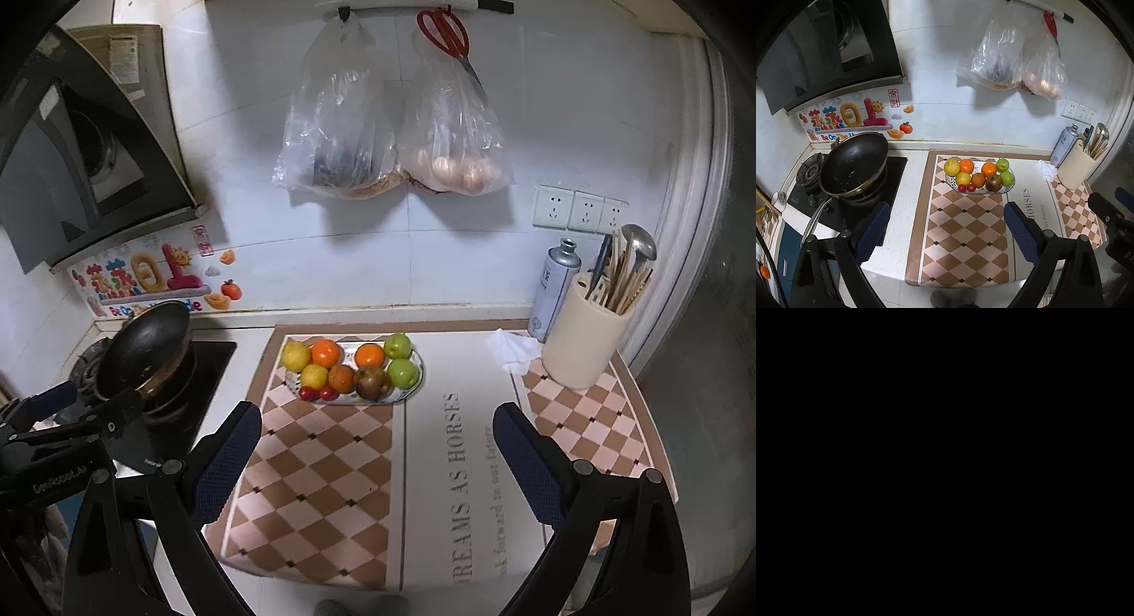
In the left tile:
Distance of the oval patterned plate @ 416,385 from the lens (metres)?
0.531 m.

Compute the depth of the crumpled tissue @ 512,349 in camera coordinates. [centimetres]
59.7 cm.

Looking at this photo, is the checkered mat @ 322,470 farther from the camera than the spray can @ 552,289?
No.

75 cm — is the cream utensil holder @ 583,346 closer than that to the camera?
Yes.

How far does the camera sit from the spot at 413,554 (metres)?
0.324 m.

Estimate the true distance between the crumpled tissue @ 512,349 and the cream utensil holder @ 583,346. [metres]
0.175 m.

